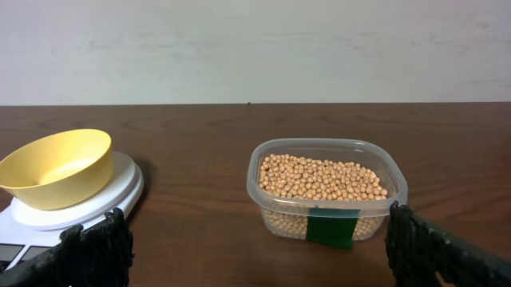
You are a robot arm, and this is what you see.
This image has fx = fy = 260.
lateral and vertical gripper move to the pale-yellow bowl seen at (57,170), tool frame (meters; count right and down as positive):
(-0.261, 0.105)
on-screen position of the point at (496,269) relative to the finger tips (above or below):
below
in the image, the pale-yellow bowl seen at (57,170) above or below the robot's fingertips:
above
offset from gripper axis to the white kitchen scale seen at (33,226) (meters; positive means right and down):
(-0.247, 0.135)
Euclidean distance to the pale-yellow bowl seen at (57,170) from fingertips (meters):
0.358
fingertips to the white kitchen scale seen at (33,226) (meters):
0.318
